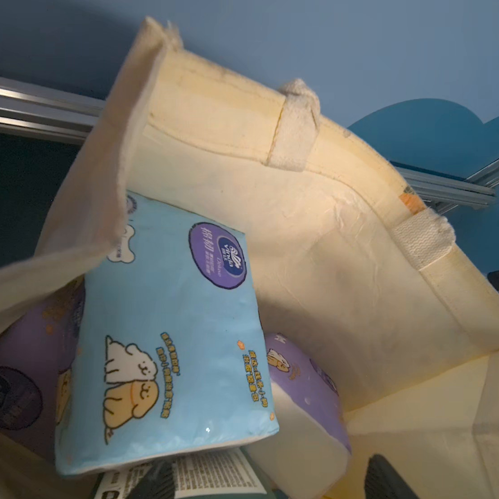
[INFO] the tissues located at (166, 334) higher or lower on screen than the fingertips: higher
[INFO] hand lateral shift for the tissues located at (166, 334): 2.1 inches left
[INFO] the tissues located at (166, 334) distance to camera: 5.9 inches
